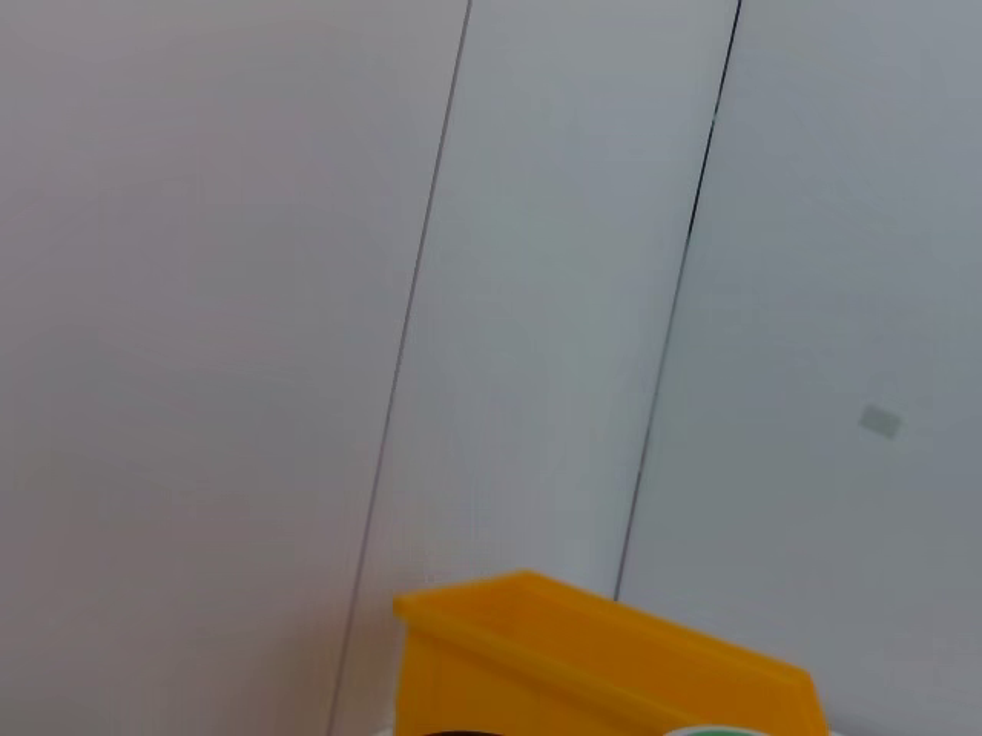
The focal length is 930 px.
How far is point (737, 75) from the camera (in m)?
0.869
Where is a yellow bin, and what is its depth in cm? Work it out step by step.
Position in the image: (600, 661)
Opposite edges: (402, 653), (760, 653)
Apparent size = 760 - 402 = 358 px
True size: about 19.9 cm
Distance from the camera = focal length * true size / apparent size = 930 * 19.9 / 358 = 51.7 cm
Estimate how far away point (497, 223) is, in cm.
61.3
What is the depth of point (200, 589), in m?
0.458
